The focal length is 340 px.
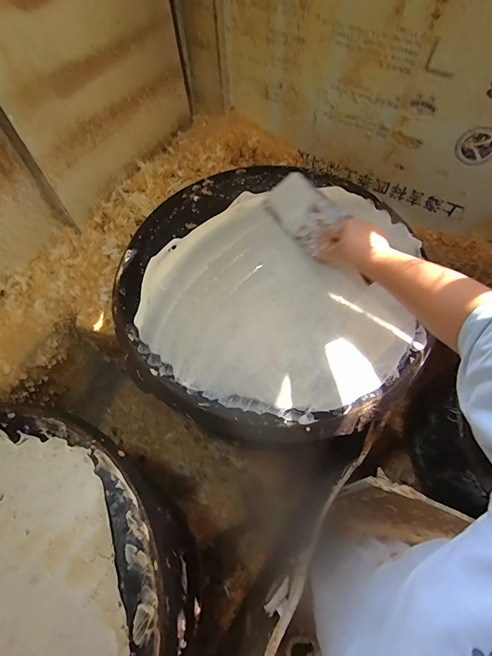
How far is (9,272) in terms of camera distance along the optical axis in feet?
2.621

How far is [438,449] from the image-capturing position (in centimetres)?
82.2

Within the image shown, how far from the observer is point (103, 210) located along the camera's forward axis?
2.839ft

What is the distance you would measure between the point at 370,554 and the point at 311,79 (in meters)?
0.997

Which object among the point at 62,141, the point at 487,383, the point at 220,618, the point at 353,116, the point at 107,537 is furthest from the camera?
the point at 220,618

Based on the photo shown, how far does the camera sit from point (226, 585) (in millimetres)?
1036

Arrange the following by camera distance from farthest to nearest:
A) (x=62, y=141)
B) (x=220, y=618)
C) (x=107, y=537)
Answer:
(x=220, y=618) → (x=62, y=141) → (x=107, y=537)

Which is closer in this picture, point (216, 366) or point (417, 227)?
point (216, 366)

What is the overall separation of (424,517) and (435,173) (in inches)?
31.67

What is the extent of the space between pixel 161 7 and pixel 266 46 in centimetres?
26.5

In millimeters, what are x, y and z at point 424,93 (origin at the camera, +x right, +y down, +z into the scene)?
(394, -516, 747)

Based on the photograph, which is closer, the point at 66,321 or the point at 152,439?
the point at 66,321

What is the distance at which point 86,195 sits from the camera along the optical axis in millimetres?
829

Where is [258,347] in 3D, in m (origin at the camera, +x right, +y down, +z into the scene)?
(0.021, 0.033, 0.591)

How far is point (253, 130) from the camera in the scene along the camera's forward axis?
95.5cm

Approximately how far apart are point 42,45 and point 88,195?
28.9 cm

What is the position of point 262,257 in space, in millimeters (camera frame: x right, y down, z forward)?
(34, -139, 671)

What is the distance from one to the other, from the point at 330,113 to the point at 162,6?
0.472 metres

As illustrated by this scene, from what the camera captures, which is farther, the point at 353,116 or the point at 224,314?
the point at 353,116

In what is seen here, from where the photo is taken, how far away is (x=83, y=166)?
78.7cm

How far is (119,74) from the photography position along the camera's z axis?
2.551ft

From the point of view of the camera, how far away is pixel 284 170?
0.798 meters

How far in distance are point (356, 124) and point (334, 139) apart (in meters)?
0.076
